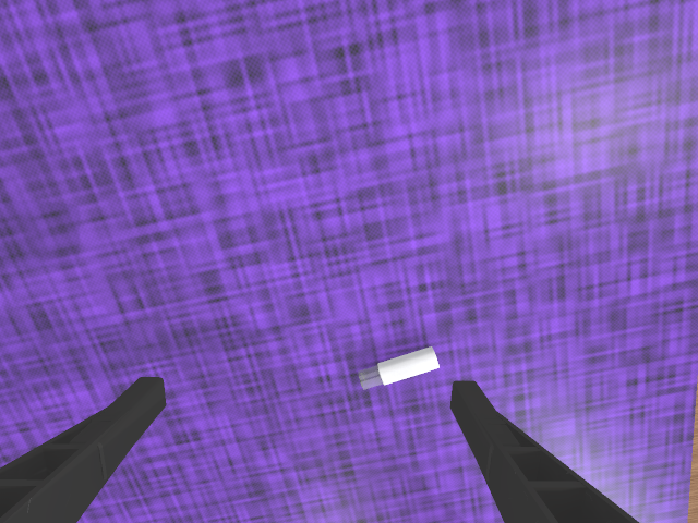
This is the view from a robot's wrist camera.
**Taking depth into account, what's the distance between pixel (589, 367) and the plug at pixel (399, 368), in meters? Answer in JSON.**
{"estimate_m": 0.147}

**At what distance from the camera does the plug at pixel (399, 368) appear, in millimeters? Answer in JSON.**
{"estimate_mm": 227}

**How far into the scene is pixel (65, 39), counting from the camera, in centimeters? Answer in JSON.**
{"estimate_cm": 18.4}

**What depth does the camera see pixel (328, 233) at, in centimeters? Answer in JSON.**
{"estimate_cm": 21.5}

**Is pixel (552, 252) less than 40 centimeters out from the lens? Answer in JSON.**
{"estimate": true}

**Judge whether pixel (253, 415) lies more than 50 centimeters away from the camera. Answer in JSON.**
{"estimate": false}

